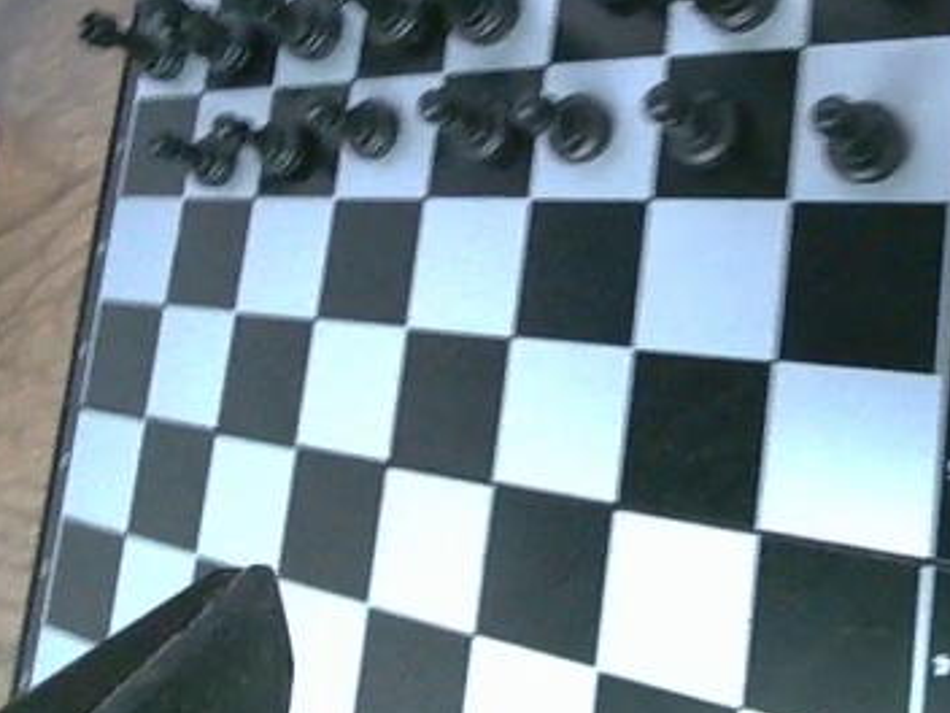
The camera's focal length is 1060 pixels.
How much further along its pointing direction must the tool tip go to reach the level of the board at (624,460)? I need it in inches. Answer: 4.2
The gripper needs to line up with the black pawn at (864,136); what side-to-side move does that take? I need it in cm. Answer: right 4.0
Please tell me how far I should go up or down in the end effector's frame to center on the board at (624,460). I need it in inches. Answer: down 2.3
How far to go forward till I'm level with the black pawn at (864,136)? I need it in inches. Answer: 4.4
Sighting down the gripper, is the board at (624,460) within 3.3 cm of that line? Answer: no
